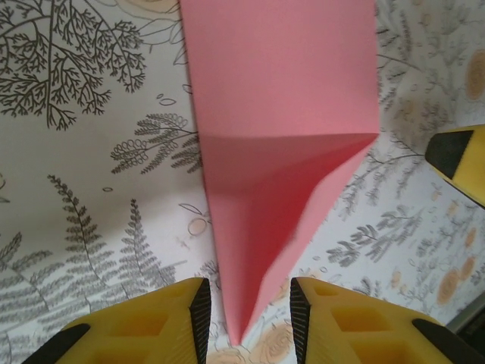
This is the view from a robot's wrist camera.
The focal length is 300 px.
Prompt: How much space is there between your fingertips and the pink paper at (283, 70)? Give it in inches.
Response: 3.8 in

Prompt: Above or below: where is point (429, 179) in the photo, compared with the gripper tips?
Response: above

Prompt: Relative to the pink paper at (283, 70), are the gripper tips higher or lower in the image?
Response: lower

